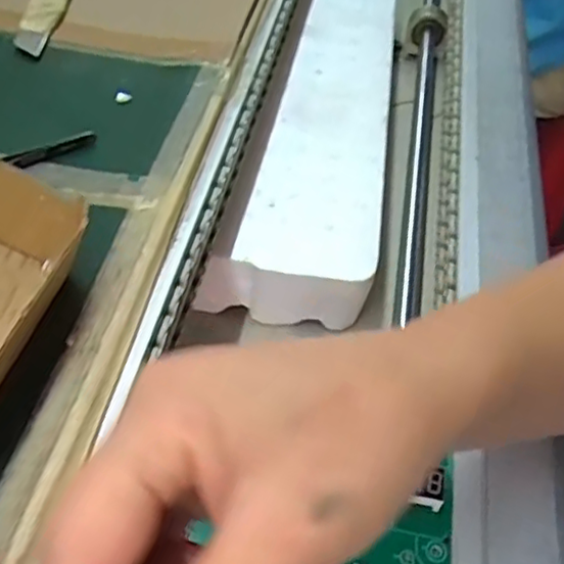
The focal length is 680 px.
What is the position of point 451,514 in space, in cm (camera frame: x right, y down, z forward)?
(6.7, 9.2, 27.1)

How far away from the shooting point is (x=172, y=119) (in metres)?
0.407

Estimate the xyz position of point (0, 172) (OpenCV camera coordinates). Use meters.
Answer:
(-0.121, -0.047, 0.297)

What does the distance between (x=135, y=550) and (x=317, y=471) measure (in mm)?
44

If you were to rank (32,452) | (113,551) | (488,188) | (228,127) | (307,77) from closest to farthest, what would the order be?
(113,551) → (32,452) → (488,188) → (228,127) → (307,77)

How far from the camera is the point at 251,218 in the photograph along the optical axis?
44.6 centimetres

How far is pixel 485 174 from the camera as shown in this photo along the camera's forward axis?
1.295ft

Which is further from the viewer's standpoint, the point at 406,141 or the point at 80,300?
the point at 406,141

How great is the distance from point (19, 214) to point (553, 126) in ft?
2.811

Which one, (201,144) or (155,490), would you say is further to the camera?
(201,144)

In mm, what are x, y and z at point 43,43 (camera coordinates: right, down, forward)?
(-157, -158, 455)

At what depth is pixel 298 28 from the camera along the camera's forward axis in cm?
61.1

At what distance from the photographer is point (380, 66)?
1.936 feet

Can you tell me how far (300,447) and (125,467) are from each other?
0.131 ft

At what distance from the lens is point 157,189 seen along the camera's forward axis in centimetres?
36.8

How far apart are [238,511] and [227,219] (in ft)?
0.930

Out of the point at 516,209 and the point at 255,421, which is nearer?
the point at 255,421

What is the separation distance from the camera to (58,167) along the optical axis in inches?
14.92

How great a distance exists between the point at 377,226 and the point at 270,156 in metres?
0.101

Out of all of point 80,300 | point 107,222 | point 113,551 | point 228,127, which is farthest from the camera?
point 228,127

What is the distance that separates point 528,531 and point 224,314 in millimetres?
253

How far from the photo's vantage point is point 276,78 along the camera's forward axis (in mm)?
534

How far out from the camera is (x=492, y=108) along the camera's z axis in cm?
43.3
